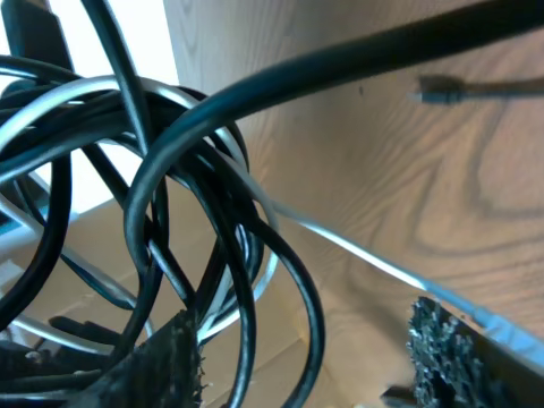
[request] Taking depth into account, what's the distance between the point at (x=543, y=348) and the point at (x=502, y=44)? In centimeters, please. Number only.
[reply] 21.7
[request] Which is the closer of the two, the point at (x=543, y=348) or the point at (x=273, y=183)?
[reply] point at (x=543, y=348)
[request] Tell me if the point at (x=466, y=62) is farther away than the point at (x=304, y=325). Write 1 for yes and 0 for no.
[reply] 0
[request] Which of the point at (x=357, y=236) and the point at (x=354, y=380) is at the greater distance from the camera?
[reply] point at (x=354, y=380)
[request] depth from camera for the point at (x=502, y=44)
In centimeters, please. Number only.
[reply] 17.9
